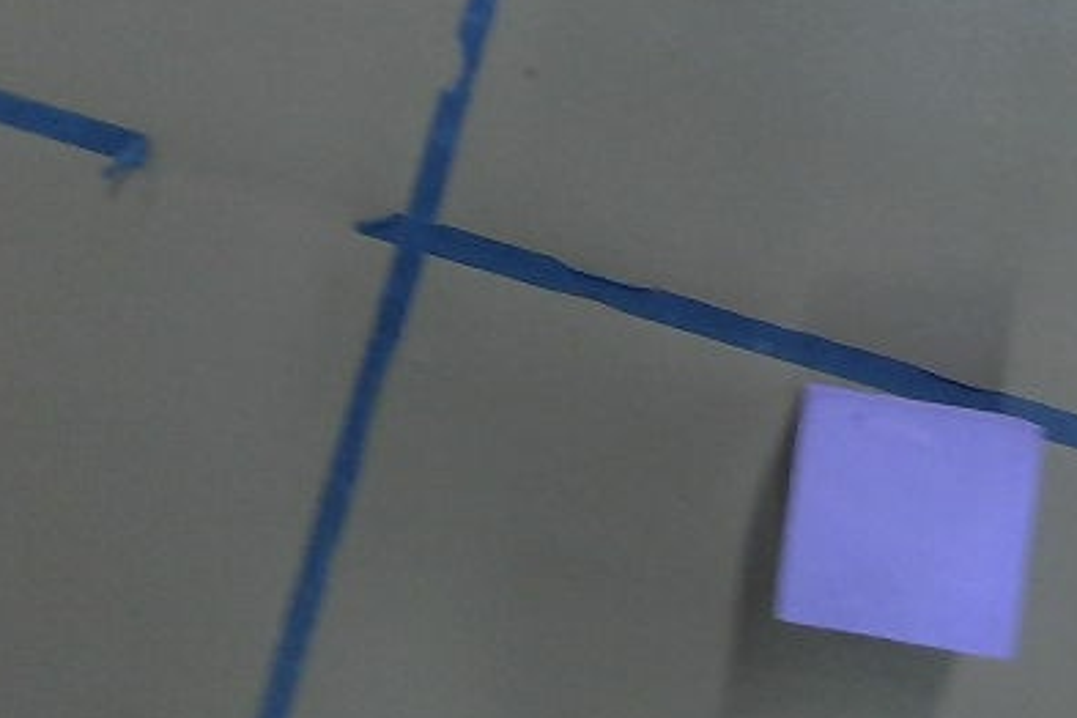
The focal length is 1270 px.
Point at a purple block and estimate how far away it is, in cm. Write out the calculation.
Location: (913, 494)
Edge pixels: (791, 502), (1029, 541)
Size in the image = √((1029 − 791)² + (541 − 502)²) = 241 px
Actual size ≈ 6.1 cm
Depth = focal length × actual size ÷ size in the image = 1270 × 6.1 ÷ 241 = 32.1 cm
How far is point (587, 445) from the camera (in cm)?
38.8
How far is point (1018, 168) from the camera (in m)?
0.383
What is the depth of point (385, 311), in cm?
39.2
